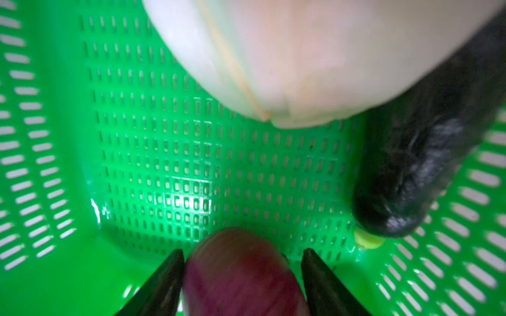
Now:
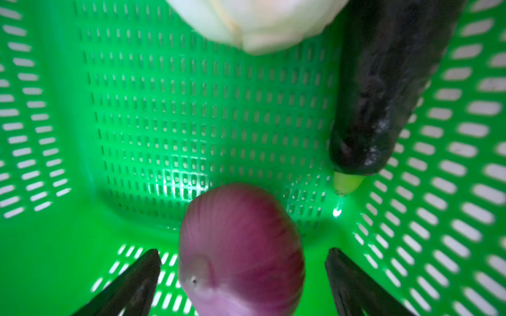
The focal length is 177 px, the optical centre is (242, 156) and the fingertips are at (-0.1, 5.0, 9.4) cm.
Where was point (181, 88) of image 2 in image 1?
[194, 130]
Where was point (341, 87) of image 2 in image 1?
[368, 153]
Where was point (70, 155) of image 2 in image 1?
[75, 195]
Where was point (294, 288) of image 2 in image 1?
out of view
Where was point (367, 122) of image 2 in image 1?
[395, 191]
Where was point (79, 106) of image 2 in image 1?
[86, 144]
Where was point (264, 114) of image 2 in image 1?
[282, 159]
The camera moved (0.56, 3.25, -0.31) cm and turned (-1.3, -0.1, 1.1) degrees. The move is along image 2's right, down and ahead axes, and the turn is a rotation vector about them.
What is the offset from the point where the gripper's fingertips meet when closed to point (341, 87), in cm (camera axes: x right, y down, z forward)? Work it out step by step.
Same point in image 1: (368, 153)
Lens distortion: small
With the camera's turn undone = (368, 153) rotated by (1.3, 0.1, -1.1) degrees = (368, 147)
Parallax in y = 147 − 87 = 60 px
Pixels from centre = 147 − 156 = -9 px
Depth = (focal length × move down − pixels from centre × move ahead) / parallax = (177 × 3.25 − (-9) × (-0.31)) / 60 = (575.25 − 2.79) / 60 = 572.46 / 60 = 9.5 cm
Right of the camera ≈ 5.4 cm
Down from the camera ≈ -3.5 cm
From the fingertips = (right, down, depth) − fingertips = (5.4, -3.5, 9.5) − (-0.1, 5.0, 9.4) = (5.5, -8.5, 0.1) cm
Between the fingers? no
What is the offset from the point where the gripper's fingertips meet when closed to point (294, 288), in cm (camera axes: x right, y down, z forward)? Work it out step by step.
Same point in image 1: out of view, so can't triangulate
Depth ≈ 9.0 cm
Right of the camera ≈ 2.6 cm
Down from the camera ≈ 6.3 cm
From the fingertips = (right, down, depth) − fingertips = (2.6, 6.3, 9.0) − (-0.1, 5.0, 9.4) = (2.7, 1.3, -0.4) cm
Between the fingers? maybe
